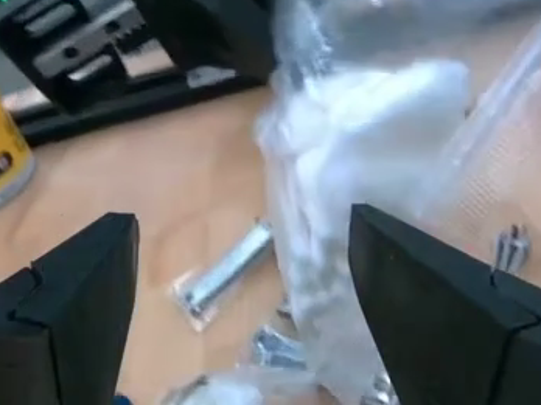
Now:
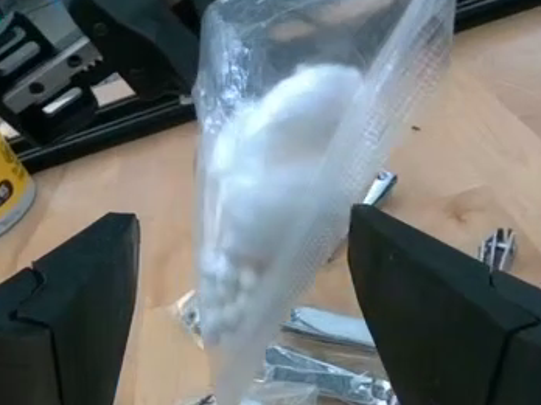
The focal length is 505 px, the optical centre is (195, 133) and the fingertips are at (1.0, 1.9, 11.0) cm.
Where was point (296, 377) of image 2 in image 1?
[295, 365]
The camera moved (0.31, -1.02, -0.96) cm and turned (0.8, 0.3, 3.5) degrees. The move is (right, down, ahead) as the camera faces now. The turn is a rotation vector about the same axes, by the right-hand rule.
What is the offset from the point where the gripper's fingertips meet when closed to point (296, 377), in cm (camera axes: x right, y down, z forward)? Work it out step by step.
Same point in image 1: (295, 365)
Lens distortion: small, but the parallax is too slight for a reliable depth
Depth: about 25.4 cm
Right of the camera = (x - centre x) * depth / focal length = (296 - 195) * 25.4 / 505 = 5.1 cm
Down from the camera = (y - centre y) * depth / focal length = (377 - 133) * 25.4 / 505 = 12.3 cm
Offset = (right, down, depth) - fingertips = (5.1, 12.3, 25.4) - (1.0, 1.9, 11.0) = (4.1, 10.4, 14.4) cm
Between the fingers? no
